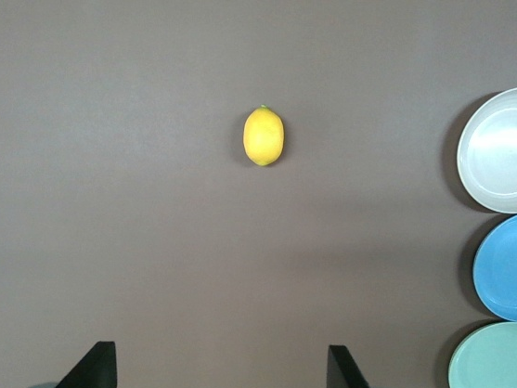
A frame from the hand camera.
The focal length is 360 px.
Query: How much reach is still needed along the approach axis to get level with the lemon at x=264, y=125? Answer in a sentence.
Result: Along the tool axis, the lemon at x=264, y=125 sits beyond the tool tip by 39.1 centimeters.
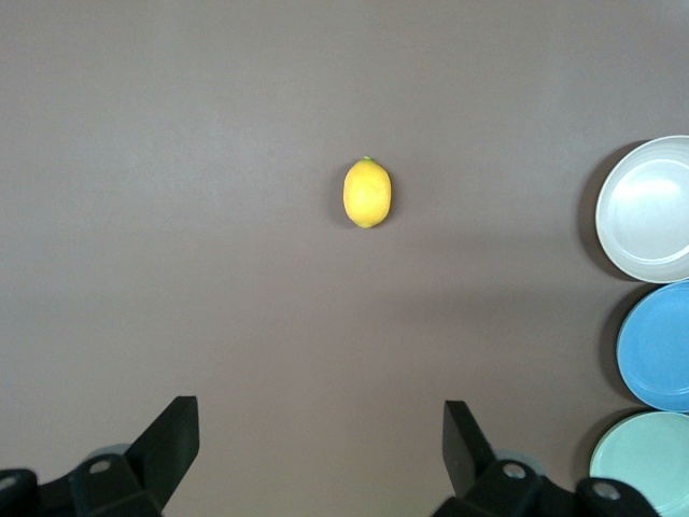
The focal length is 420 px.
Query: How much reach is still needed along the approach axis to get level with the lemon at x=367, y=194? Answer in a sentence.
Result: Along the tool axis, the lemon at x=367, y=194 sits beyond the tool tip by 37.5 centimeters.
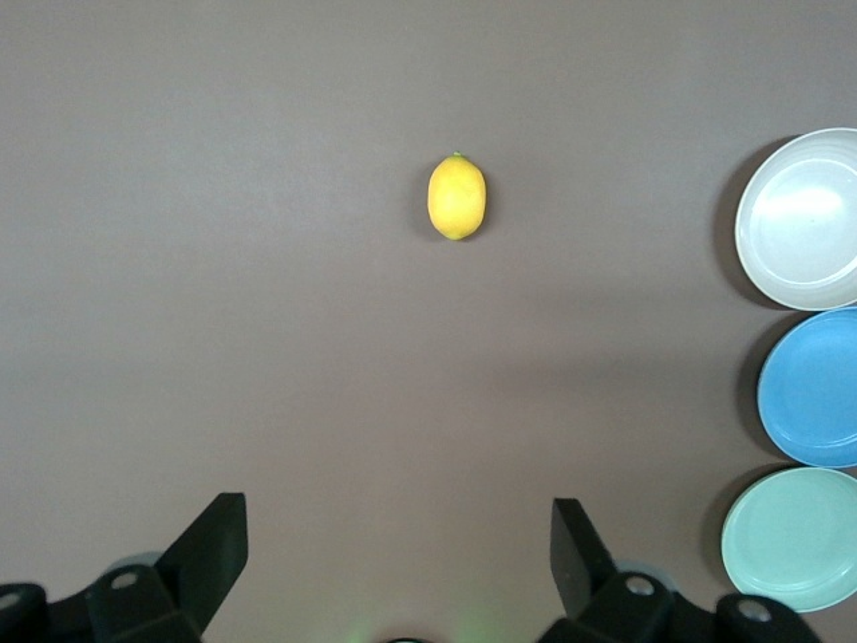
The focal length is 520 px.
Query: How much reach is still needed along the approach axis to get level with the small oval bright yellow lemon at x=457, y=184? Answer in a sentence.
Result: Along the tool axis, the small oval bright yellow lemon at x=457, y=184 sits beyond the tool tip by 39.2 centimeters.
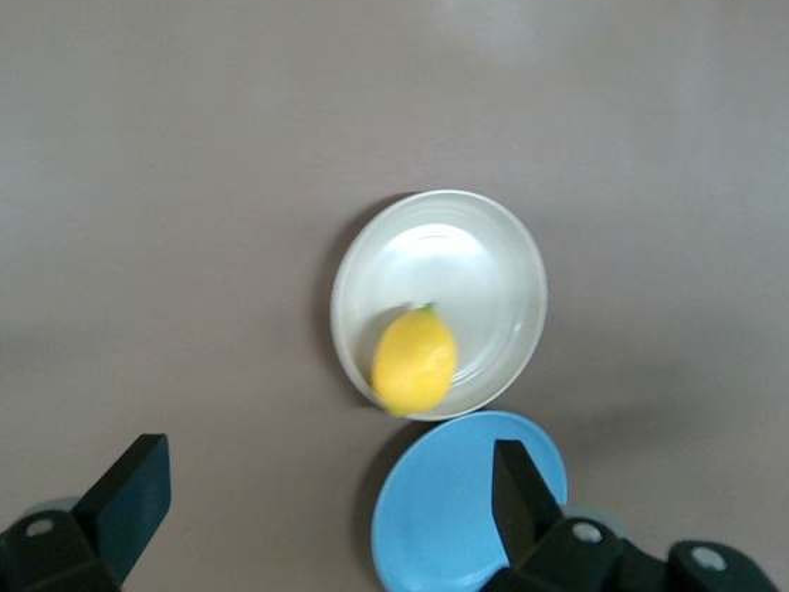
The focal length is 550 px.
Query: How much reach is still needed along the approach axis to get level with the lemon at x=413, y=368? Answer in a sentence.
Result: Along the tool axis, the lemon at x=413, y=368 sits beyond the tool tip by 26.6 centimeters.
